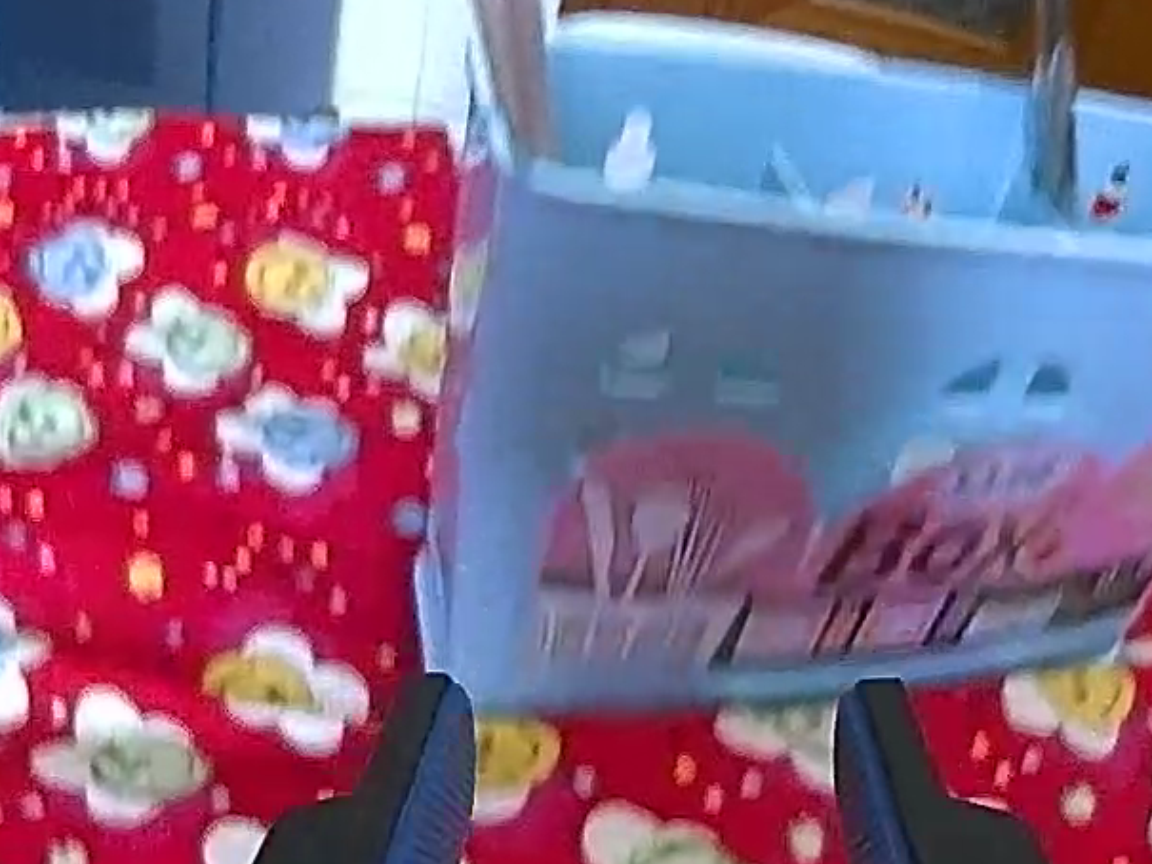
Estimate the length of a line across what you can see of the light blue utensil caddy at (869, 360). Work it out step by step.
Physical span ≈ 14.0 cm
Endpoints: (830, 693), (904, 64)
Span in the image = √((904 - 830)² + (693 - 64)²) = 633 px
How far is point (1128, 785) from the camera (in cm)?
26.3
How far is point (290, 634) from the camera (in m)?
0.265
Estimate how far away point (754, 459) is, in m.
0.209
